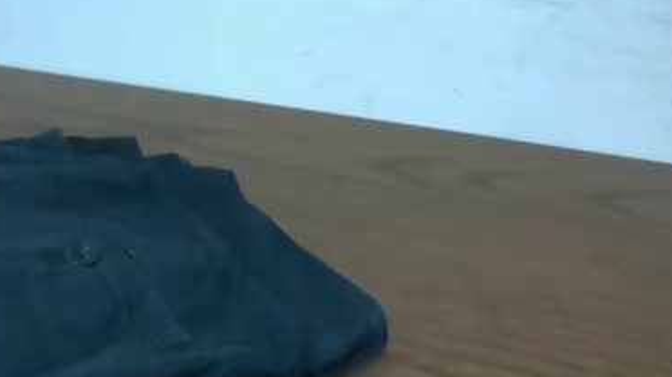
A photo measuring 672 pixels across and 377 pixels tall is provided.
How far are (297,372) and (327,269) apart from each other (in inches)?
2.61

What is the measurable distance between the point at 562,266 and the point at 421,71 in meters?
0.251

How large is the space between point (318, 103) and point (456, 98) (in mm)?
140

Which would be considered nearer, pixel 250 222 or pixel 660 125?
pixel 250 222

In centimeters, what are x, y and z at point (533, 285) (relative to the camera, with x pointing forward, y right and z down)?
(39.2, 13.8, 6.8)

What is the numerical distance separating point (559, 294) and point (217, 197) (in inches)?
9.27

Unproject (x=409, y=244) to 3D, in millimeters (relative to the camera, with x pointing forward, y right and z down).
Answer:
(429, 55, 41)

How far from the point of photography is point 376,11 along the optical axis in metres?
0.558

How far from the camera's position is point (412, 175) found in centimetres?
52.2

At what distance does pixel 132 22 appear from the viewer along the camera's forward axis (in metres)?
0.609

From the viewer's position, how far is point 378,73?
58.7cm

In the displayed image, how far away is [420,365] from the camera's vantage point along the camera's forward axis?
0.325 m

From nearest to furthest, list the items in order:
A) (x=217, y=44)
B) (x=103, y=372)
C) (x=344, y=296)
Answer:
(x=103, y=372), (x=344, y=296), (x=217, y=44)

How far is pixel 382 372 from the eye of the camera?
32.0cm

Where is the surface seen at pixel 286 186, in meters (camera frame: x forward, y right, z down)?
(0.492, -0.039, -0.001)

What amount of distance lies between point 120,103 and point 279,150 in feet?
0.585

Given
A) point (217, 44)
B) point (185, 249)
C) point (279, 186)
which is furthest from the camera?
point (217, 44)

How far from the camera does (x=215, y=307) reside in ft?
0.926

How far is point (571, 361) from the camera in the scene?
331mm

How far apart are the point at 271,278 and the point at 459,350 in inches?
4.71

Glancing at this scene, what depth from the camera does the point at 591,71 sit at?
0.547 m

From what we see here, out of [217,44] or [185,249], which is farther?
[217,44]

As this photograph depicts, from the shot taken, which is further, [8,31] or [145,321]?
[8,31]
